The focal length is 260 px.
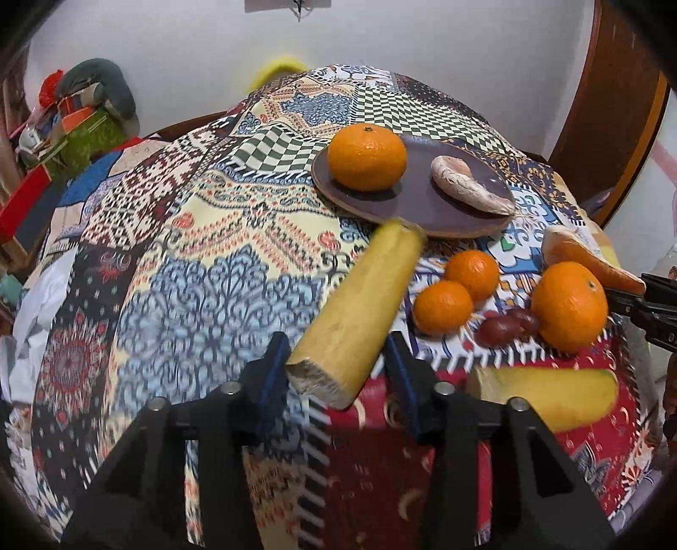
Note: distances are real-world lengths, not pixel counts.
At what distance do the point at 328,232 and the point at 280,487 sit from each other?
0.495 feet

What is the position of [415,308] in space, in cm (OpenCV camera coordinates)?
(4.0, 1.9, 13.1)

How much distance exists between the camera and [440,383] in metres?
0.078

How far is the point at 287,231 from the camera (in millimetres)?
174

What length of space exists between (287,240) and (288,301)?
0.155 ft

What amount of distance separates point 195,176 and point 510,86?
75.98 inches

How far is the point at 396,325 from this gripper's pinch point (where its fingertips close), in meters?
0.034

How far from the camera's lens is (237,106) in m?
0.474

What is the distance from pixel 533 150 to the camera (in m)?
1.562

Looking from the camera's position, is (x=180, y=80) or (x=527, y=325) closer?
(x=527, y=325)

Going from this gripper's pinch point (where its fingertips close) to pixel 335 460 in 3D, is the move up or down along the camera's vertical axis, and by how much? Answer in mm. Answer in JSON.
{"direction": "down", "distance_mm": 45}

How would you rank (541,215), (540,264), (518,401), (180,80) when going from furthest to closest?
(180,80) > (541,215) > (540,264) > (518,401)

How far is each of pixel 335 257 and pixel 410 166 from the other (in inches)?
5.78

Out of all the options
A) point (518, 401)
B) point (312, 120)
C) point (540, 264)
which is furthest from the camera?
point (312, 120)

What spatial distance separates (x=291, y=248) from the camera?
165 mm

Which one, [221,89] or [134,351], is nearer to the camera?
[134,351]

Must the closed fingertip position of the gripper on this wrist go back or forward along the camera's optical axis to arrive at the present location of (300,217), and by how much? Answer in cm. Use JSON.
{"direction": "forward", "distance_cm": 5.0}

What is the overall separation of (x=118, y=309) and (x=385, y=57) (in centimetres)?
149.9

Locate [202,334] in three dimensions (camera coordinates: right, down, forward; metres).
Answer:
(-0.069, 0.031, 0.116)

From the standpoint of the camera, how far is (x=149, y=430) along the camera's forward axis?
0.157 feet

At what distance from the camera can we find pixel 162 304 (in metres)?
0.119

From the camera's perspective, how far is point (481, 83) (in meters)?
1.116

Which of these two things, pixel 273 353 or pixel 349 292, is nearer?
pixel 273 353

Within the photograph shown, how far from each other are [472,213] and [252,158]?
0.210 m

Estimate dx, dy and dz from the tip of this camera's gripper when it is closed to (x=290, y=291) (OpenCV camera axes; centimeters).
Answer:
(-2.7, -2.4, 1.5)

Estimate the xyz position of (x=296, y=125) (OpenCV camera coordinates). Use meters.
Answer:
(-0.057, -0.195, 0.303)

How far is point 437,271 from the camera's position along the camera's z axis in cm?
16.7
